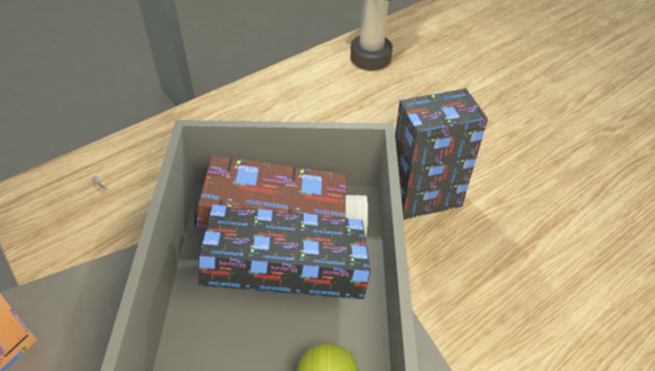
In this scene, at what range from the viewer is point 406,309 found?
0.57 meters

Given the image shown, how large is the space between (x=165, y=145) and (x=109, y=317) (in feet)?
1.01

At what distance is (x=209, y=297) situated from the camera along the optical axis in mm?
712

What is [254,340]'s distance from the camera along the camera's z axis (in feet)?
2.21

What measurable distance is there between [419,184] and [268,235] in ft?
0.81

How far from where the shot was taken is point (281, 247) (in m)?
0.58

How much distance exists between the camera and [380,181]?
31.96 inches

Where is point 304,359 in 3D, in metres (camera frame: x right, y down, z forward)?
(-0.025, 0.185, 0.593)

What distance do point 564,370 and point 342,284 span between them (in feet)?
0.97

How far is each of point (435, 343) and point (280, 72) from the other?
1.912ft

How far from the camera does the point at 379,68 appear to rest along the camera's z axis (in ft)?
3.40

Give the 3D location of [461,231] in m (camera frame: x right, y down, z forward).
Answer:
(0.190, 0.066, 0.790)

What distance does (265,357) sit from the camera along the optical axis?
25.93 inches

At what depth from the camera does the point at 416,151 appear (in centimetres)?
69.9

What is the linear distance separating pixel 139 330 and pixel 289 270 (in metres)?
0.18

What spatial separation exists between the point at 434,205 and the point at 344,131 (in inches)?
6.72

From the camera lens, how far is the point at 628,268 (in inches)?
29.58

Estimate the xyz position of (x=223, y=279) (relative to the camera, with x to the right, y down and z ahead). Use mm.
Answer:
(-107, 96, 572)
